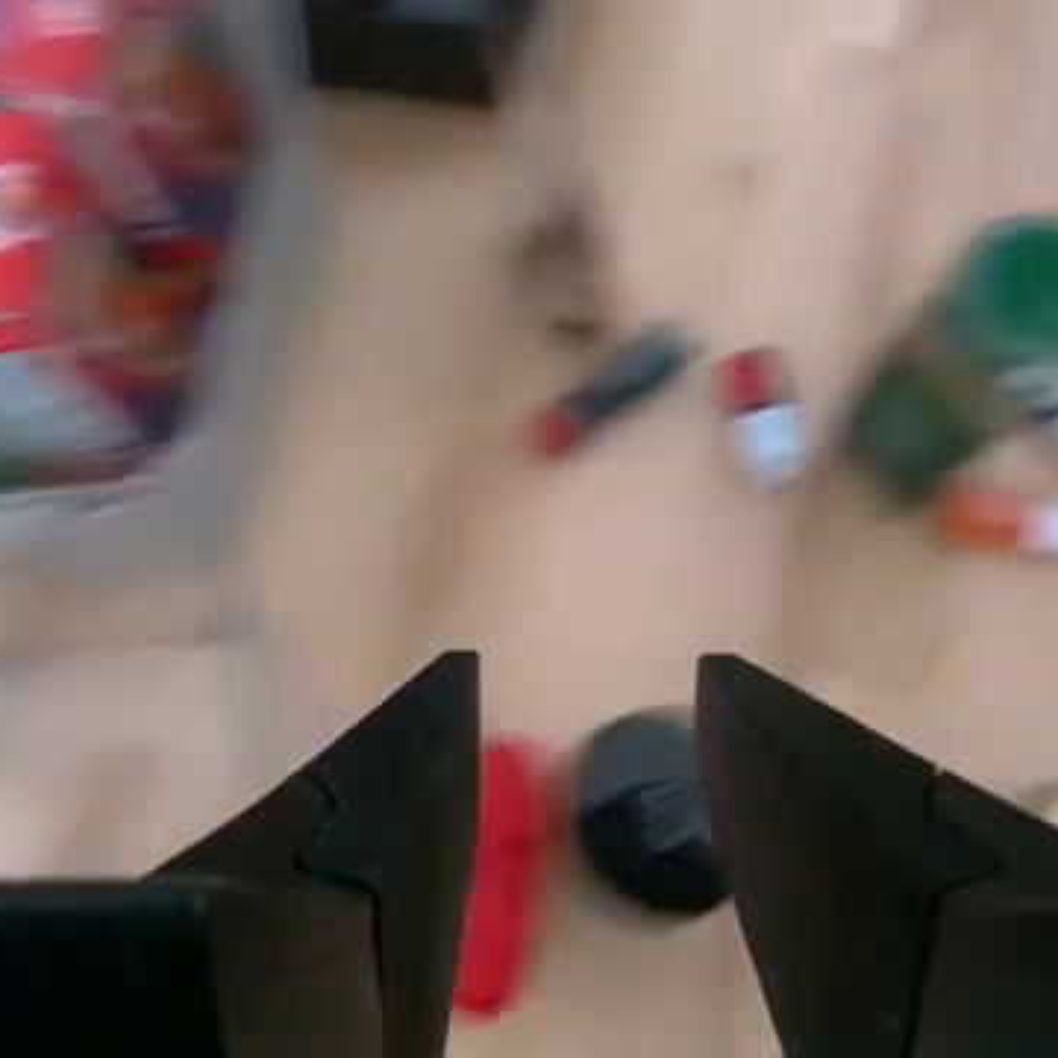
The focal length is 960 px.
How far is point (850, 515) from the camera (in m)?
0.337
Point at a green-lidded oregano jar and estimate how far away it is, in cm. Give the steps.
Position in the image: (1024, 312)
Edge pixels: (929, 301), (1030, 394)
Size in the image = sqrt((1030 - 929)**2 + (394 - 301)**2) = 137 px
True size ~ 3.6 cm
Distance from the camera = focal length * true size / size in the image = 960 * 3.6 / 137 = 25.2 cm
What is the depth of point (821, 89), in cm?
39.4
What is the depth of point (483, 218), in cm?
38.3
